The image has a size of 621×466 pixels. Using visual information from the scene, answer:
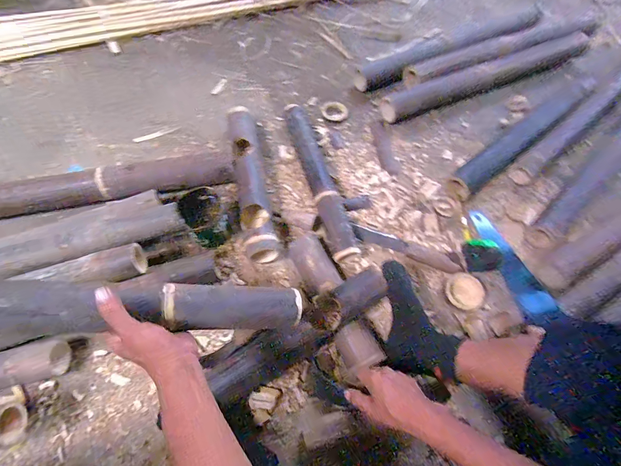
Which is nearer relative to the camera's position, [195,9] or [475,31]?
[475,31]

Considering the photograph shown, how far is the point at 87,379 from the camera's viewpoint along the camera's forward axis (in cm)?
61.6

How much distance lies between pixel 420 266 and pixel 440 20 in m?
0.886

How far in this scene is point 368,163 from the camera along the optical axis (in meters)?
0.889

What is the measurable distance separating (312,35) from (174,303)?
3.495 ft

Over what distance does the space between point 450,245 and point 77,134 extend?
1044mm

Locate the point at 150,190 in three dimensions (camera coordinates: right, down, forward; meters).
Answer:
(-0.370, -0.099, 0.731)

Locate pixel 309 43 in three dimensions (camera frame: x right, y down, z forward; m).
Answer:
(-0.003, -0.662, 1.103)

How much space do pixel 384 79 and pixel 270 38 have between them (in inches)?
17.04

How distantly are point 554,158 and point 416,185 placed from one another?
1.372 ft

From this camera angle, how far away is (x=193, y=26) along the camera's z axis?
1092 millimetres

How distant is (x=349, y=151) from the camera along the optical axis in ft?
2.972

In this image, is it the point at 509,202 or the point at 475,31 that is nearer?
the point at 509,202

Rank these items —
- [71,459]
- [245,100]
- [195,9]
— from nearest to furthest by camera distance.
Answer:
1. [71,459]
2. [245,100]
3. [195,9]

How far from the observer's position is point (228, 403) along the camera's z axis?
1.973 feet

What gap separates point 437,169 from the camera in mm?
905

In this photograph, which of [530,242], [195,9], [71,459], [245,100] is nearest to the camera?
[71,459]

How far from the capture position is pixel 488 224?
0.814 m

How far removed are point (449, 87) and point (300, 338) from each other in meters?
0.850

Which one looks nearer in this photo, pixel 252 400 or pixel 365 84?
pixel 252 400

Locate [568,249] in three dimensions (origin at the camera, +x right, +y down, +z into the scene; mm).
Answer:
(605, 39, 741)

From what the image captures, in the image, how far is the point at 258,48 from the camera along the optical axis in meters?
1.074

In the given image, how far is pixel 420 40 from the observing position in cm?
107.7
